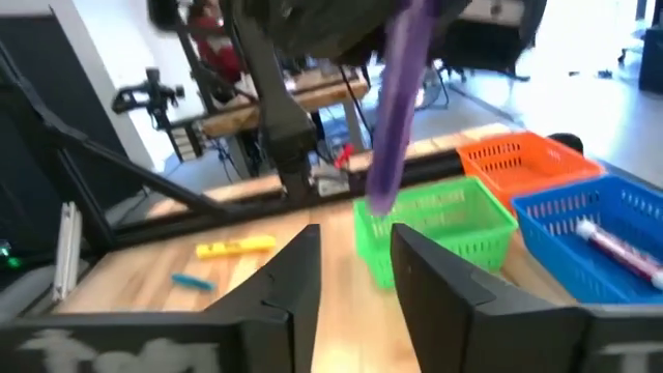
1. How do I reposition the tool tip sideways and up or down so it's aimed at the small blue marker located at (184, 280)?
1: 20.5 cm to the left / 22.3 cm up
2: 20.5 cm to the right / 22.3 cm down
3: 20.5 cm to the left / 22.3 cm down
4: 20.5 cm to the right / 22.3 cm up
3
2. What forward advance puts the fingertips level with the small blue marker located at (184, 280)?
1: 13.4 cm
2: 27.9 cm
2
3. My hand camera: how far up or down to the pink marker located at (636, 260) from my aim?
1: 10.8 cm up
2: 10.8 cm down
2
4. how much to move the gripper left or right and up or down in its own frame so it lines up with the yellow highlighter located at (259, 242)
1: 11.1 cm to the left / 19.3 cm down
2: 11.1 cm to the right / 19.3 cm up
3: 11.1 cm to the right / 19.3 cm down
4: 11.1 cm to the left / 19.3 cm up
1
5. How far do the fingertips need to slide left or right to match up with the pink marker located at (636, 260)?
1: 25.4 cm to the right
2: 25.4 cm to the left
1
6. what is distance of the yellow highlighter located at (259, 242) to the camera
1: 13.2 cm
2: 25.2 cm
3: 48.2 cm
3
